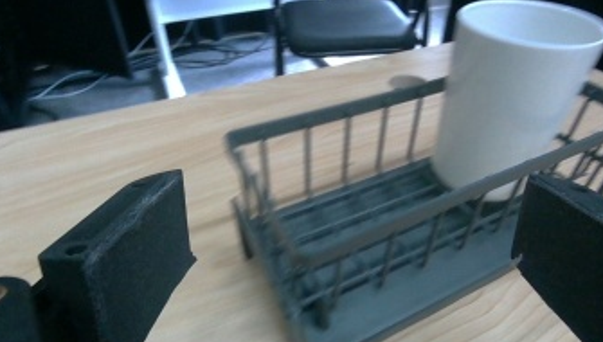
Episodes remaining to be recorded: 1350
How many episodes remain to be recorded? There are 1350 episodes remaining to be recorded.
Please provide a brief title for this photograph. Dish Rack on a Desk
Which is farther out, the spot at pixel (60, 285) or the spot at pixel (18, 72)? spot at pixel (18, 72)
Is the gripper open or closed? The gripper is open.
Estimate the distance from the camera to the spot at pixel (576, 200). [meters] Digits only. 0.077
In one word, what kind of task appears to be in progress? Manipulation
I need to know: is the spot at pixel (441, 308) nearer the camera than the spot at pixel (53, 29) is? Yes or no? yes
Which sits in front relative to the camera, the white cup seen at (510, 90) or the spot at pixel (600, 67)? white cup seen at (510, 90)
